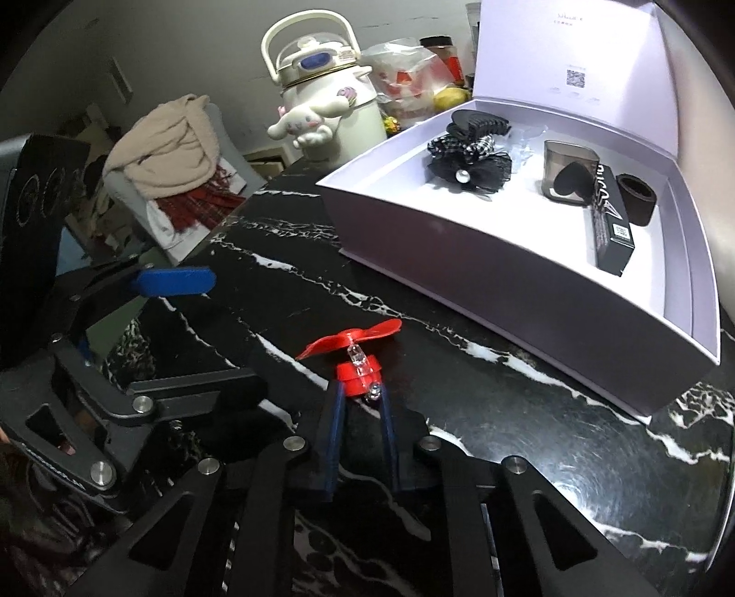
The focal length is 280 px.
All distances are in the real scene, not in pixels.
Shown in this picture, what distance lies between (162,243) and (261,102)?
1.766 feet

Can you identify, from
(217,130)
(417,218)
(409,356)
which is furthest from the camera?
(217,130)

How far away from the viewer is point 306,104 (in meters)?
0.203

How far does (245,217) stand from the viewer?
0.973ft

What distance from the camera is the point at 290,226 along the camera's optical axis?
249 mm

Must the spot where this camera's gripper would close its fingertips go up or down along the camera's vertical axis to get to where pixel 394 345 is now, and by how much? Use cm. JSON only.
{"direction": "up", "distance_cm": 2.0}

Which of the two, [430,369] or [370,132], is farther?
[370,132]

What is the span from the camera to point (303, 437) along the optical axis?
78mm

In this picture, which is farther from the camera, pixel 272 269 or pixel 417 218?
pixel 272 269

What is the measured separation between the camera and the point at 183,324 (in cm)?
21.1

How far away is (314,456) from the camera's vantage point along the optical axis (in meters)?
0.074

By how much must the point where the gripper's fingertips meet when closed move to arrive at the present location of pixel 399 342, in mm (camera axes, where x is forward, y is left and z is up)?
(16, -18, 21)

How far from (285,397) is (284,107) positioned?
27.4 cm

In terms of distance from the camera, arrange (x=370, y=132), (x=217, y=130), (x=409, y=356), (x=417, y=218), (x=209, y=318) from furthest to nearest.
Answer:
(x=217, y=130)
(x=370, y=132)
(x=209, y=318)
(x=409, y=356)
(x=417, y=218)

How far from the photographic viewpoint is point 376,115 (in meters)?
0.239

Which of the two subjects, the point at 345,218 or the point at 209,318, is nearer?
the point at 345,218

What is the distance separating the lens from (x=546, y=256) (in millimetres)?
81

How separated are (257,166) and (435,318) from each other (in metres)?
1.019

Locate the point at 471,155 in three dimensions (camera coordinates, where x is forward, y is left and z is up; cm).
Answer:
(18.0, -8.3, 12.1)

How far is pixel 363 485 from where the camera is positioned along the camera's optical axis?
107 mm

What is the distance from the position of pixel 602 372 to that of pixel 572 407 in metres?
0.021

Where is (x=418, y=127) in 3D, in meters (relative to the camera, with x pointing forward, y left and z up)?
(0.188, -0.045, 0.149)

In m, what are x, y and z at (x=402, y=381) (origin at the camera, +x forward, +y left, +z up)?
(0.132, -0.019, -0.033)

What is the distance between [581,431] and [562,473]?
0.021 m

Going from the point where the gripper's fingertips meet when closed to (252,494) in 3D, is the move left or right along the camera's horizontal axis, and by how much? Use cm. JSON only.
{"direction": "left", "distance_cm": 2.7}

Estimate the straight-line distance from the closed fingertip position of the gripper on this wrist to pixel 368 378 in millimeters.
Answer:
8
